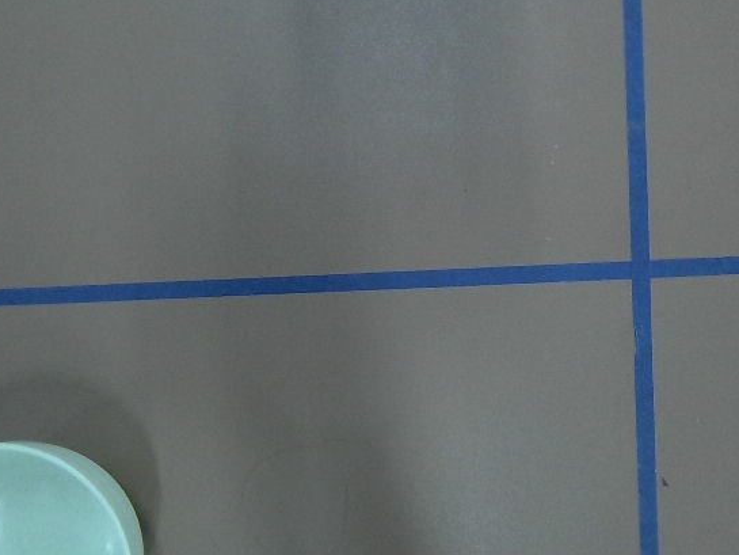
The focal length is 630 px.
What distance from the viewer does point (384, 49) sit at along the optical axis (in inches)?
14.01

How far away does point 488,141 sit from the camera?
0.353 metres

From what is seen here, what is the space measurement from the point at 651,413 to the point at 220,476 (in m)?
0.248

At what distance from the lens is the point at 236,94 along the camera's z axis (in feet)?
1.183

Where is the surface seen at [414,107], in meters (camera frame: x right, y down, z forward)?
(0.025, -0.095, 0.355)

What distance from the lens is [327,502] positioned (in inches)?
14.08

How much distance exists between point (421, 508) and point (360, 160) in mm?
201

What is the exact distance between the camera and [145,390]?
1.191 feet

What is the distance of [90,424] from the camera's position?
365mm

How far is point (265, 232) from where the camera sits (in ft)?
1.180

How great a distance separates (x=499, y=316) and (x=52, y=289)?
26.0 centimetres

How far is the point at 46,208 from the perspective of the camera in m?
0.367

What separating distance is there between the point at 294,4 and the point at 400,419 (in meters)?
0.244

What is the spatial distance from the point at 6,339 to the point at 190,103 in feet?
0.578

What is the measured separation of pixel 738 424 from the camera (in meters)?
0.345

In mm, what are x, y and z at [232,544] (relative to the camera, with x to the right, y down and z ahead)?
(-80, 156, 361)

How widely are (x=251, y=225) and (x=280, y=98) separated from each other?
74 mm

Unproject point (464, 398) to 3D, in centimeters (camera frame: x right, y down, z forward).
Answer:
(5.4, 6.9, 35.3)
